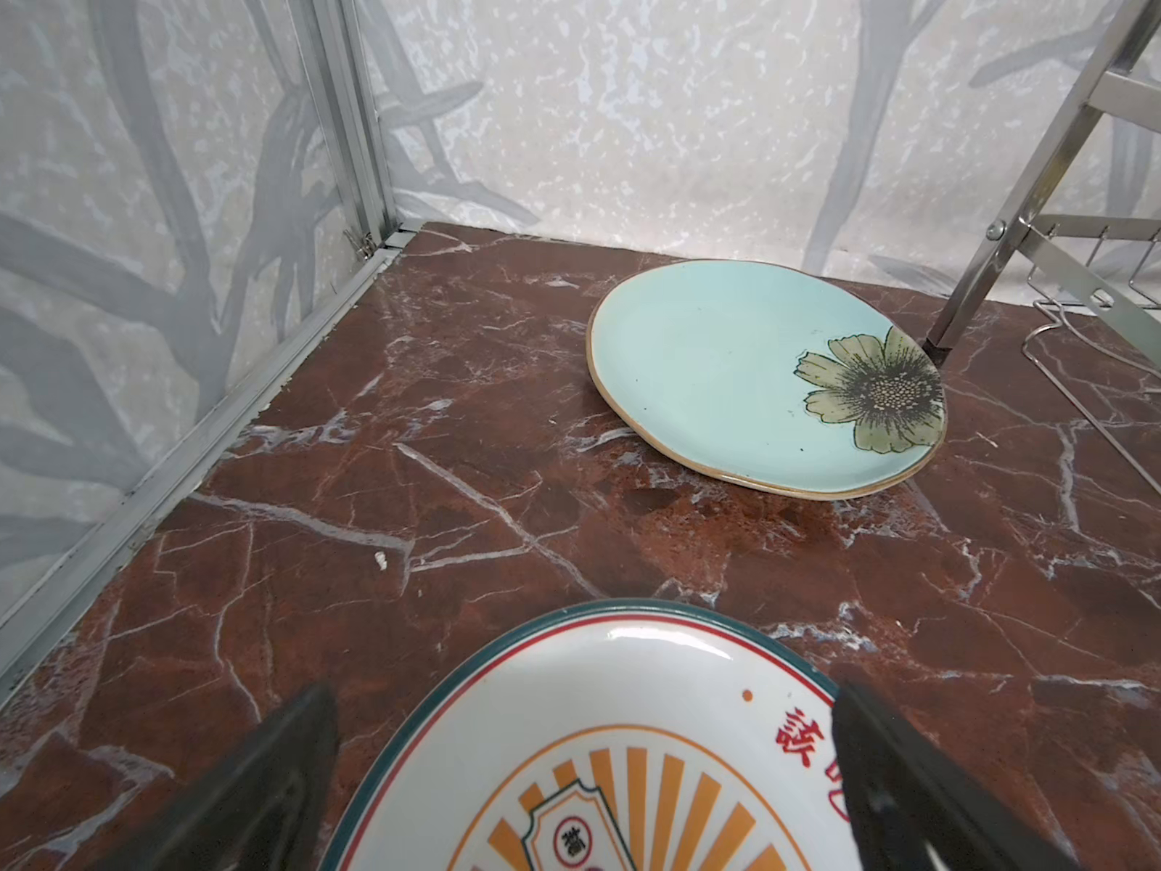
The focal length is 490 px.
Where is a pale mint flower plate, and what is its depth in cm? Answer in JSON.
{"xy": [755, 370], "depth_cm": 29.4}
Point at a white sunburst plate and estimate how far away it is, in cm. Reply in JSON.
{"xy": [625, 739], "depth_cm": 16.1}
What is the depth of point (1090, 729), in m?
0.179
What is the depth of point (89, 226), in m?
0.242
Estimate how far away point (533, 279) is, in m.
0.364
